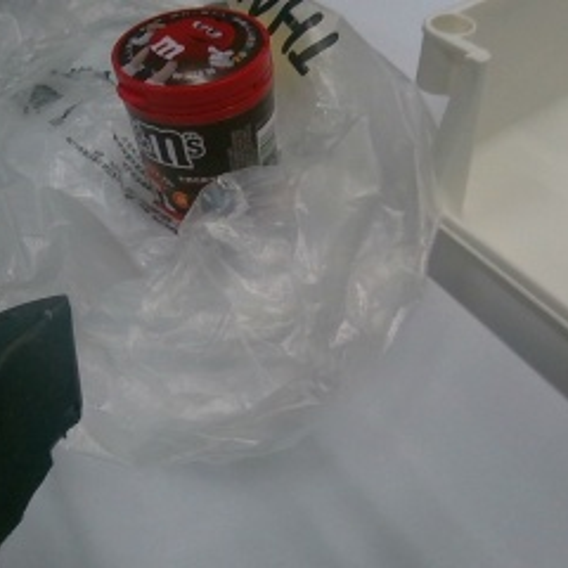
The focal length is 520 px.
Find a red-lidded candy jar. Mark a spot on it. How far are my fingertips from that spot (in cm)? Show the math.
Where the fingertips would meet: pixel (321, 313), depth ~ 11.2 cm
Red-lidded candy jar: pixel (195, 100), depth ~ 19.2 cm
Ahead = object depth - fingertip depth = 19.2 - 11.2 = 8.0 cm
Right of the fingertips ~ -4.1 cm
Down from the fingertips ~ -7.5 cm
Straight-line distance = sqrt(ahead**2 + right**2 + down**2) = sqrt(8.0**2 + (-4.1)**2 + (-7.5)**2) = 11.7 cm
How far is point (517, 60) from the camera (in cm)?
23.7
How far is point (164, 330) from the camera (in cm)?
18.5
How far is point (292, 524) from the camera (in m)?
0.17
